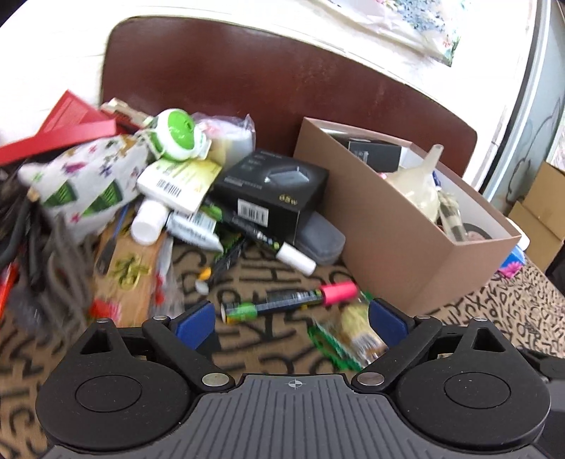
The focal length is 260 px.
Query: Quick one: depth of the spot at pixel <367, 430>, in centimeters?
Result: 4.2 centimeters
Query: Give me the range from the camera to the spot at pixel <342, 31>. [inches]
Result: 13.3 inches
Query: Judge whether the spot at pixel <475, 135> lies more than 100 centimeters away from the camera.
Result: nope
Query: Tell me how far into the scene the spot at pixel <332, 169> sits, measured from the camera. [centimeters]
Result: 32.3 centimeters
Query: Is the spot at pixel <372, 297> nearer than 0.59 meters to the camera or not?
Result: yep
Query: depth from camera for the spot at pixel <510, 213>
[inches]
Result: 41.2 inches
